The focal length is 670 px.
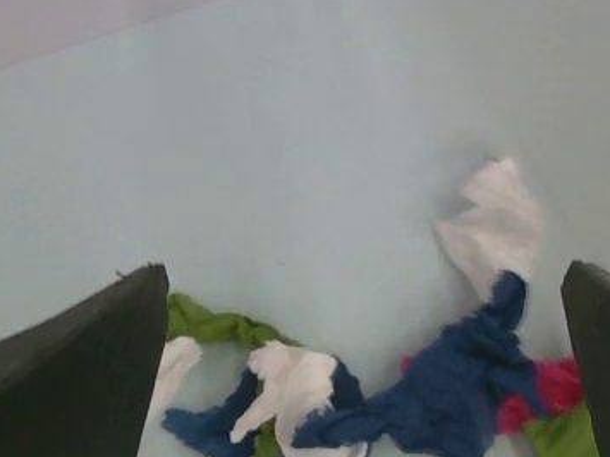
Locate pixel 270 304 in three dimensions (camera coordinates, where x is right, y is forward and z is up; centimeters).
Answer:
(-2.0, 41.2, -4.6)

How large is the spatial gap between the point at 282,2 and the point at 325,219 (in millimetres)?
193

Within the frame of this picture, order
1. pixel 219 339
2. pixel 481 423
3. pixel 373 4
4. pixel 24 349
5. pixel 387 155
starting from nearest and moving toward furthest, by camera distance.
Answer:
pixel 24 349 < pixel 481 423 < pixel 219 339 < pixel 387 155 < pixel 373 4

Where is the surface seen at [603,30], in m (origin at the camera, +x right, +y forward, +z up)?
(0.209, 0.443, 0.139)

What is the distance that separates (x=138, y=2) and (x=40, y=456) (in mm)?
474

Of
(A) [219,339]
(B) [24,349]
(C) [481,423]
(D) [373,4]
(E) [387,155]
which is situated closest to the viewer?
(B) [24,349]

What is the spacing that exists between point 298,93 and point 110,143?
0.454ft

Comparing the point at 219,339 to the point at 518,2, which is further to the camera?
the point at 518,2

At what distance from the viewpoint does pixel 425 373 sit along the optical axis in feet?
1.146

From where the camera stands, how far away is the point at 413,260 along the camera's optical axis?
404mm

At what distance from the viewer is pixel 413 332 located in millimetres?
385

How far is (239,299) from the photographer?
16.45 inches

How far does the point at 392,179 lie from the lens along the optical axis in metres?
0.430

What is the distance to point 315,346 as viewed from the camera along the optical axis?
39.5 cm

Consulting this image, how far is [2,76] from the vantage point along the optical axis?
543 millimetres

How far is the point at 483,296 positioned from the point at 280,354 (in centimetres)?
11.8

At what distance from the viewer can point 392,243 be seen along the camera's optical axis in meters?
0.411

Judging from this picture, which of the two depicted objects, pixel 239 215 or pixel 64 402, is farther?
pixel 239 215

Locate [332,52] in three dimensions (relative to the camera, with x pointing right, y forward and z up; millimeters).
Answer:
(20, 485, 129)

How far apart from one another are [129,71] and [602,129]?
344mm

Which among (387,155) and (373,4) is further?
(373,4)

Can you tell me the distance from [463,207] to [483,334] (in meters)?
0.095

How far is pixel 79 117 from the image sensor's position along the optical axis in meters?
0.508
